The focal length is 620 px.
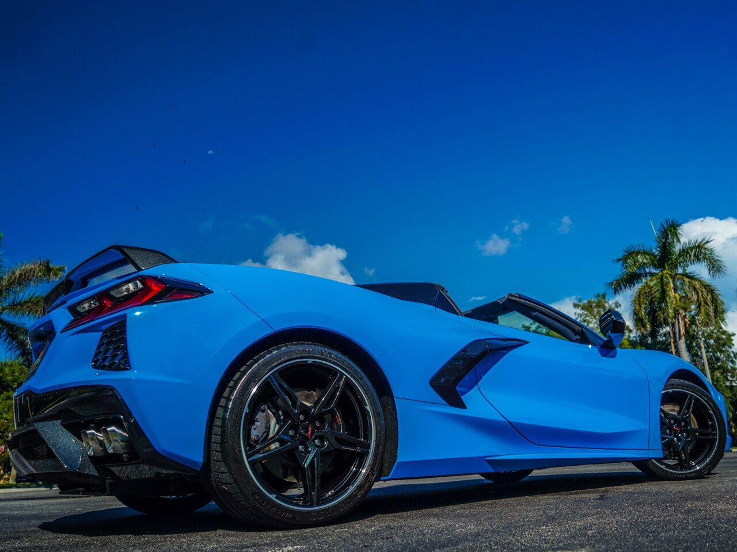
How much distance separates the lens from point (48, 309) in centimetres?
308

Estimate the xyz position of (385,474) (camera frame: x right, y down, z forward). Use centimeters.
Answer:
(8, 89, 278)

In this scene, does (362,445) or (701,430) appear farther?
(701,430)

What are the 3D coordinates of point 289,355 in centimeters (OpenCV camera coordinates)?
(-33, 33, 258)

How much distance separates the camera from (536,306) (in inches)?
166

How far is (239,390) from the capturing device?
2.42m

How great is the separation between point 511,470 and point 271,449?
143 centimetres

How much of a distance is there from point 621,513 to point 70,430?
7.32 ft

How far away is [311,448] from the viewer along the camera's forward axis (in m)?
2.52

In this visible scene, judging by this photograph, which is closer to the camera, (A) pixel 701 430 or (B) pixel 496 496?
(B) pixel 496 496

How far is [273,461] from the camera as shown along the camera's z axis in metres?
2.63

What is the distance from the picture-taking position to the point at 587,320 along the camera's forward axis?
43.9m

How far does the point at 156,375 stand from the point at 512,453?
1897 mm

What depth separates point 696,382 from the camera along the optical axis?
469 cm

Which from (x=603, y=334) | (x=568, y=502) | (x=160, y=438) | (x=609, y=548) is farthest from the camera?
(x=603, y=334)

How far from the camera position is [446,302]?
3.41 meters

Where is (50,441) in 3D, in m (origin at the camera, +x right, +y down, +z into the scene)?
(-1.25, 0.65, 2.43)

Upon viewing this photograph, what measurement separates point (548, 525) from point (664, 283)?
2552 cm

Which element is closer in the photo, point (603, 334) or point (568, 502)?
point (568, 502)

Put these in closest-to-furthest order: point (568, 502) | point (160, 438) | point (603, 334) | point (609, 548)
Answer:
point (609, 548) → point (160, 438) → point (568, 502) → point (603, 334)

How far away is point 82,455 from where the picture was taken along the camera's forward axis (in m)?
2.37

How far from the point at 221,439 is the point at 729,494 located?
98.3 inches

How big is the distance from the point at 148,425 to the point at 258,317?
0.59 m
